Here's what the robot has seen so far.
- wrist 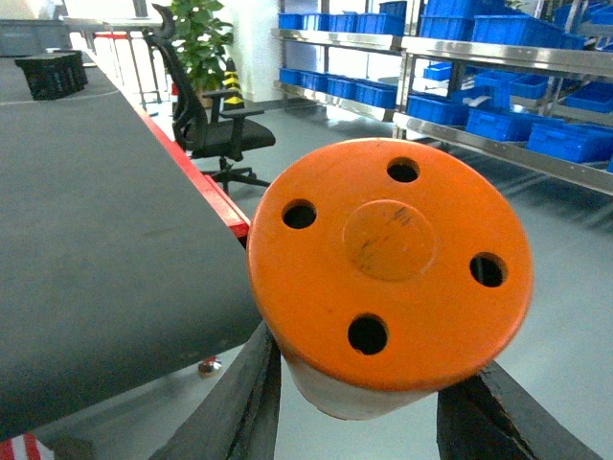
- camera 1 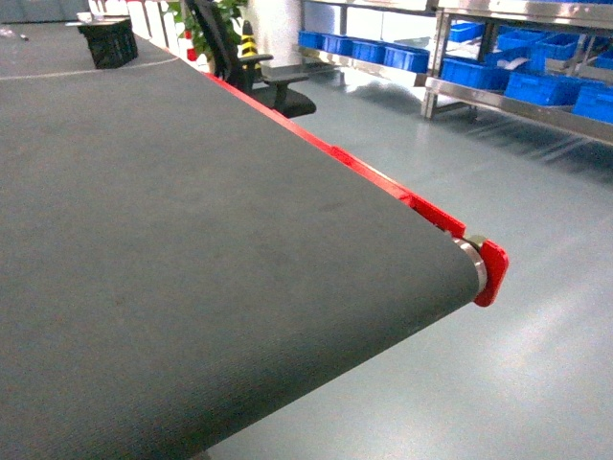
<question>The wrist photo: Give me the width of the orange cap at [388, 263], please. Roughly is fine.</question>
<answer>5 cm</answer>
